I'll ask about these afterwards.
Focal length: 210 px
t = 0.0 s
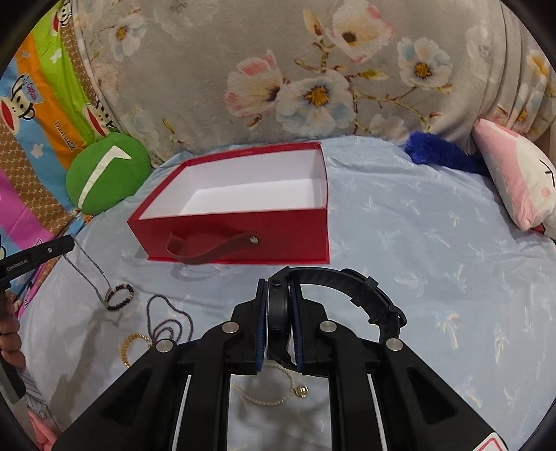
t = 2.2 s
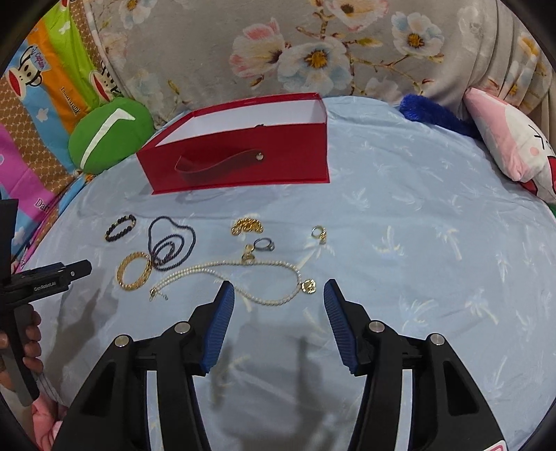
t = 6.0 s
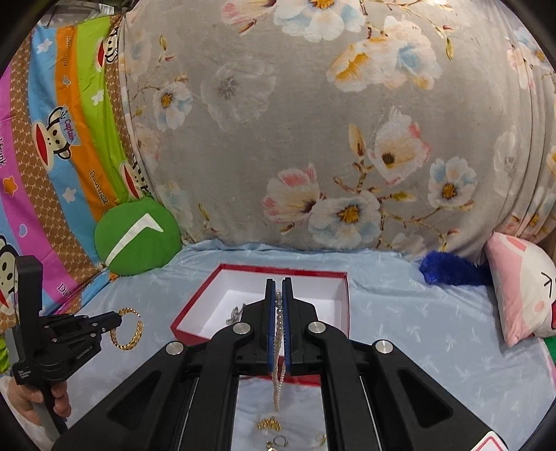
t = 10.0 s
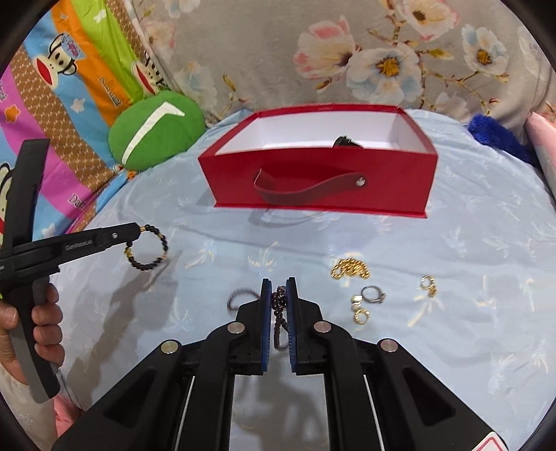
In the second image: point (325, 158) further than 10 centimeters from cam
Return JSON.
{"answer": true}
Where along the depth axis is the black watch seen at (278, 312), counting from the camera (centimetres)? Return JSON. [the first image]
{"answer_cm": 9.3}
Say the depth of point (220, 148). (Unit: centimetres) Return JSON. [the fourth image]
{"answer_cm": 34.3}
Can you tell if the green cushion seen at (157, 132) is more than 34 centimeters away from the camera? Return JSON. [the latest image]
{"answer": true}
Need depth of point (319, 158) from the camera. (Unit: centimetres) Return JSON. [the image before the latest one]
{"answer_cm": 52.1}
